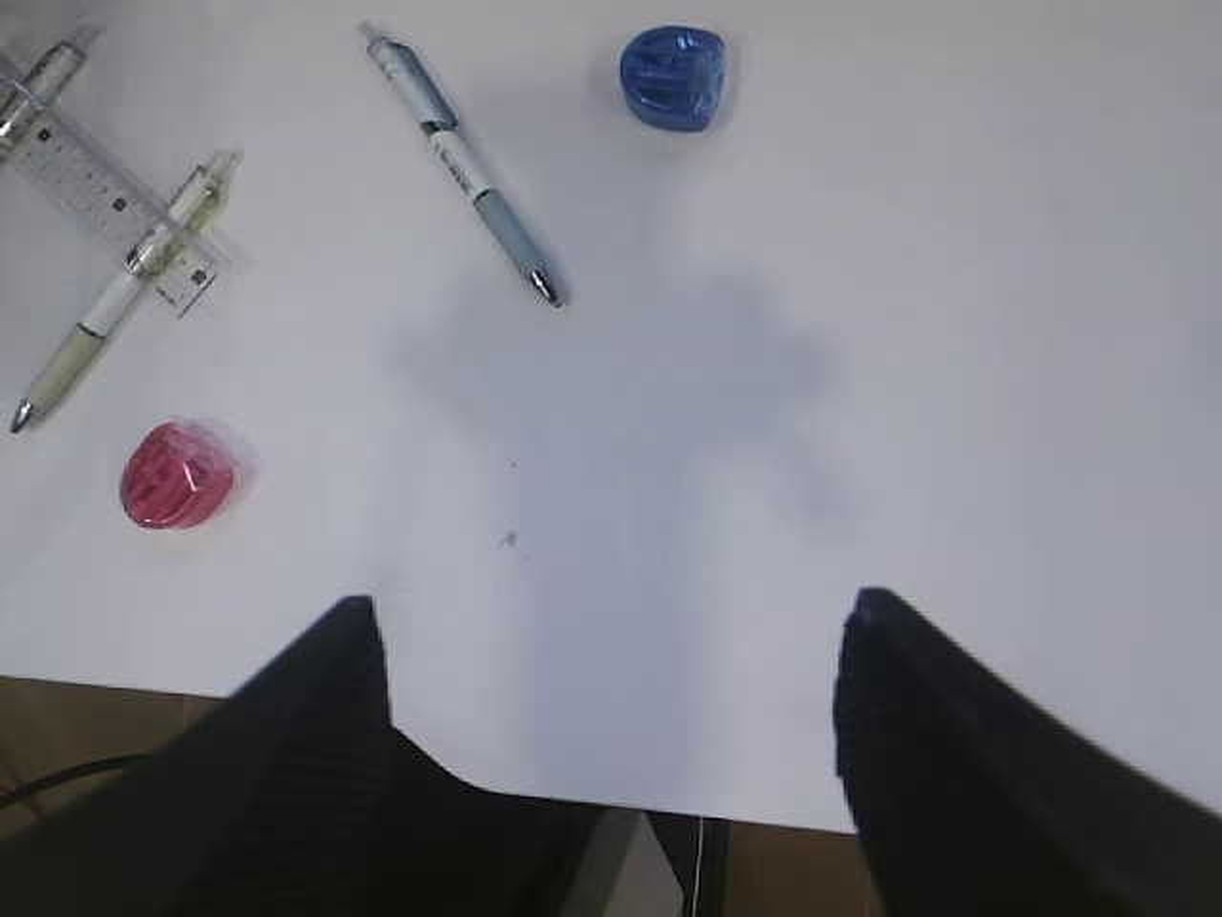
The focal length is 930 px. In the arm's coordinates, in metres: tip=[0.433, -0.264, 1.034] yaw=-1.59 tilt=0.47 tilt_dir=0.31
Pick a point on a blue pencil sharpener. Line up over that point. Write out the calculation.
Blue pencil sharpener: at (673, 67)
Spot straight below the gripper: (695, 494)
Offset right in the image ≈ -0.008 m
Offset up in the image ≈ 0.168 m
Image right, in the arm's axes = (cos(yaw), sin(yaw)) = (cos(-1.59), sin(-1.59)) = (-0.019, -1.000)
Image up, in the arm's axes = (-sin(yaw), cos(yaw)) = (1.000, -0.019)
Move = offset right × image right + offset up × image up = -0.008 × (-0.019, -1.000) + 0.168 × (1.000, -0.019) = (0.168, 0.005) m
Target = tip + move = (0.433, -0.264) + (0.168, 0.005) = (0.601, -0.259) m
Distance to move = √(0.168² + 0.005²) = 0.168 m
Lined up before moving (within 0.02 m)? 0.168 ≥ 0.02, so no
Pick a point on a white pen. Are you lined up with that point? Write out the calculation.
White pen: at (197, 199)
Spot straight below the gripper: (695, 494)
Offset right in the image ≈ -0.210 m
Offset up in the image ≈ 0.124 m
Image right, in the arm's axes = (cos(yaw), sin(yaw)) = (cos(-1.59), sin(-1.59)) = (-0.019, -1.000)
Image up, in the arm's axes = (-sin(yaw), cos(yaw)) = (1.000, -0.019)
Move = offset right × image right + offset up × image up = -0.210 × (-0.019, -1.000) + 0.124 × (1.000, -0.019) = (0.128, 0.208) m
Target = tip + move = (0.433, -0.264) + (0.128, 0.208) = (0.561, -0.056) m
Distance to move = √(0.128² + 0.208²) = 0.244 m
Lined up (within 0.02 m)? 0.244 ≥ 0.02, so no
